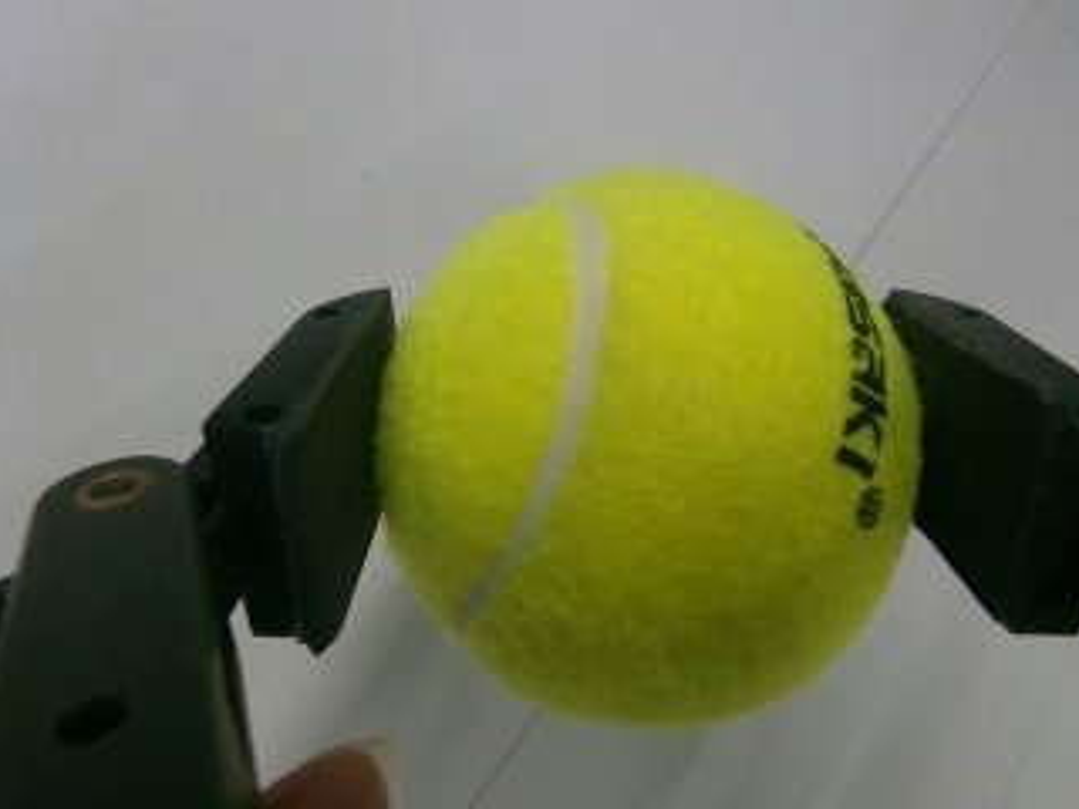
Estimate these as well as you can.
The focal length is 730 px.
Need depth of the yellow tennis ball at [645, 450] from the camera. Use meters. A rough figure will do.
0.06 meters
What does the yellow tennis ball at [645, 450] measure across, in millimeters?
54 millimeters
